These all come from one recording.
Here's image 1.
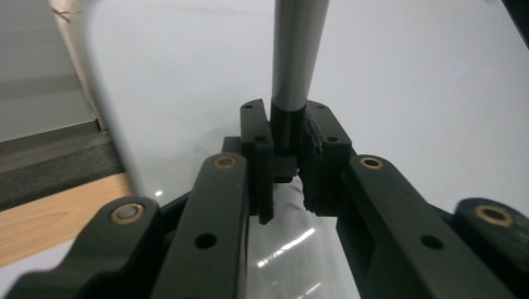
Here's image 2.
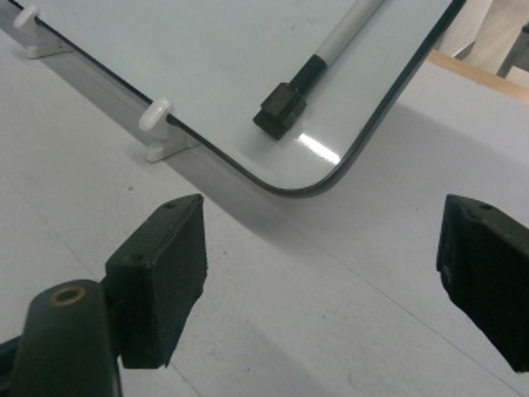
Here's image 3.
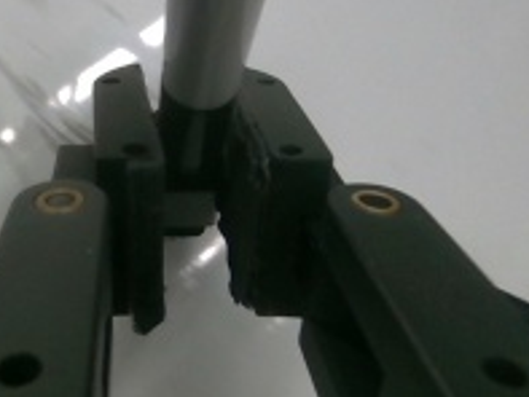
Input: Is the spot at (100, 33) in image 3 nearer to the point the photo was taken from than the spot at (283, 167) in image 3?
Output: nope
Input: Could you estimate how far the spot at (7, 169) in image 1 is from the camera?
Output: 42.8 inches
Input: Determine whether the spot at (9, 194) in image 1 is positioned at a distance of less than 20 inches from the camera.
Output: nope
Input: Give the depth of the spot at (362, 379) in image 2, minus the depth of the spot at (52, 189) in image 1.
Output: -35.3 inches
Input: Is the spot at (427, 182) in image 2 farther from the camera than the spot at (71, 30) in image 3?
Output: yep
